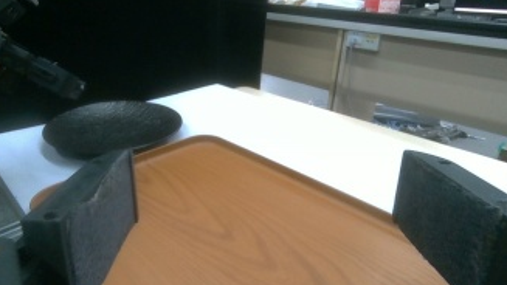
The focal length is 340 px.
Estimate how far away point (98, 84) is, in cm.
87.8
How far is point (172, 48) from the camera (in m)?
1.002
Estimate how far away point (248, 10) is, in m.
1.147
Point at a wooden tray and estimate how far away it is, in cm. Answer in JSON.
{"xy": [256, 251], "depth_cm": 30.9}
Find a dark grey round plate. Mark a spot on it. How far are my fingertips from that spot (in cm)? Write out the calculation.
Where the fingertips would meet: pixel (261, 163), depth ≈ 11.2 cm
Dark grey round plate: pixel (101, 127), depth ≈ 55.2 cm
Forward = object depth − fingertip depth = 55.2 − 11.2 = 44.0 cm
Right of the fingertips ≈ -22.8 cm
Down from the fingertips ≈ -3.3 cm
Straight-line distance = √(forward² + right² + down²) = √(44.0² + (-22.8)² + (-3.3)²) = 49.7 cm
